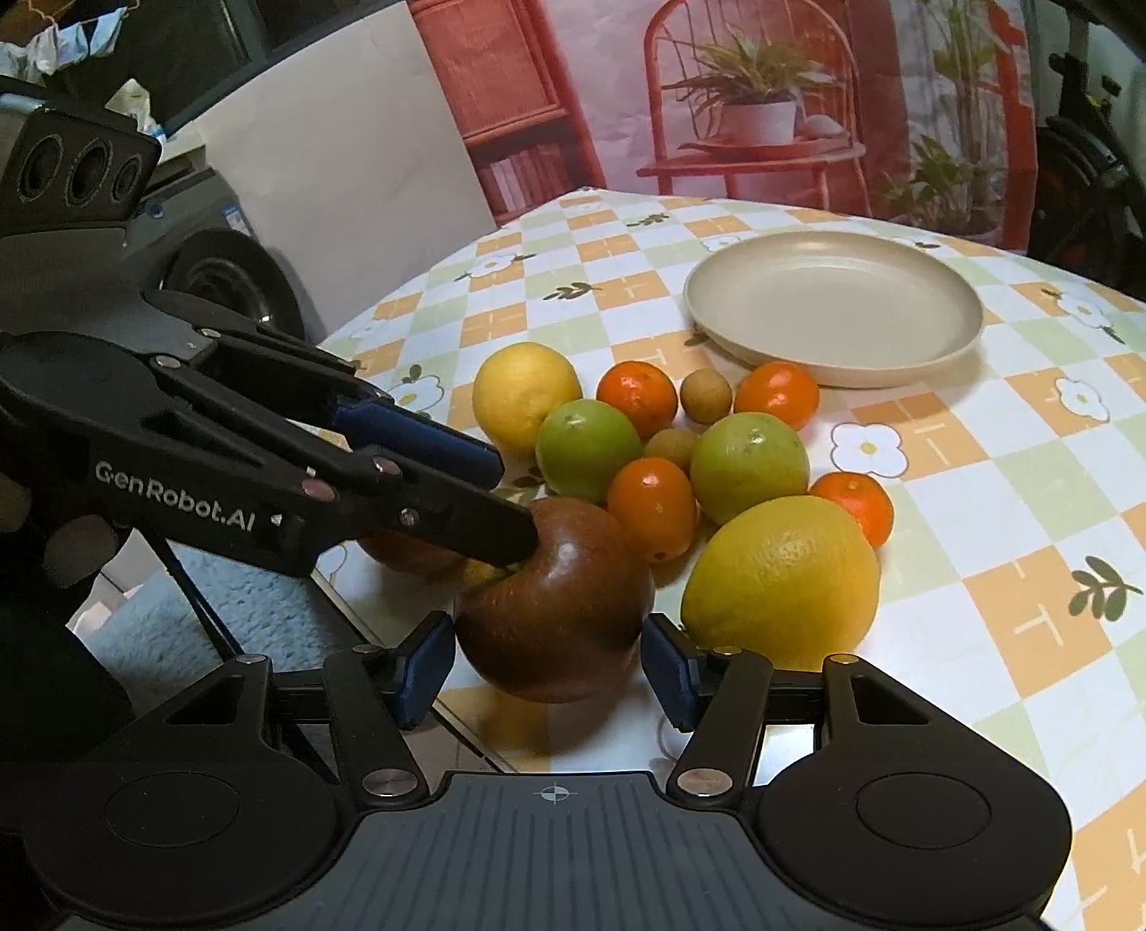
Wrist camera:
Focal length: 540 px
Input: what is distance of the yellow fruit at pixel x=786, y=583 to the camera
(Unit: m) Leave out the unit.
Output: 0.136
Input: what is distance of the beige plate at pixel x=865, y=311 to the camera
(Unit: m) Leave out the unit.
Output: 0.283
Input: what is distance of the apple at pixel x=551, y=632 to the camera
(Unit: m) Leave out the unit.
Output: 0.127
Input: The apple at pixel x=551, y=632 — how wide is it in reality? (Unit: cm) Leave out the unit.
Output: 5.2
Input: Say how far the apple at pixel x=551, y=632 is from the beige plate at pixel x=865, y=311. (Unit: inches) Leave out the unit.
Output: 11.7
